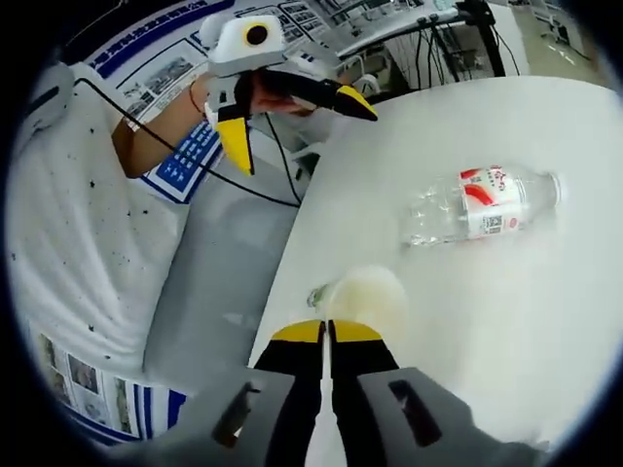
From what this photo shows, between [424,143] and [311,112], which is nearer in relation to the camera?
[424,143]

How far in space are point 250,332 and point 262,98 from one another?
0.355 metres

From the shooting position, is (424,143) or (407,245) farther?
(424,143)

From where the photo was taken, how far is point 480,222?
0.415 feet

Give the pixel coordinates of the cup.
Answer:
[365,292]

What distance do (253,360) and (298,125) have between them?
0.921m

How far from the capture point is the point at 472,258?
0.494 ft

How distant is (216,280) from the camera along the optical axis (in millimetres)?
295

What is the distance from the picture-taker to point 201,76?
0.602 ft

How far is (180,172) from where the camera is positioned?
1076 millimetres

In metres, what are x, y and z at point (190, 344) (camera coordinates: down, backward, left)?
(0.195, -0.244, 0.217)

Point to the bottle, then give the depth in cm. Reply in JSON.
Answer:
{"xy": [482, 206], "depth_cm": 12.0}

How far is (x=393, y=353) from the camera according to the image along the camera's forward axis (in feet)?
0.507

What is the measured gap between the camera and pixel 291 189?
370mm

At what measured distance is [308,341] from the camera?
0.255 feet

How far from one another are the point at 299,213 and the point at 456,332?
0.955 feet

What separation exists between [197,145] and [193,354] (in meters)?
1.432

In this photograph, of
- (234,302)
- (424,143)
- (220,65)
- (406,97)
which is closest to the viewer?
(220,65)

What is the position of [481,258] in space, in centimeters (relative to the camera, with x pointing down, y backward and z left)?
(2.9, -14.5, -14.5)

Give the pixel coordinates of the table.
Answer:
(545, 321)
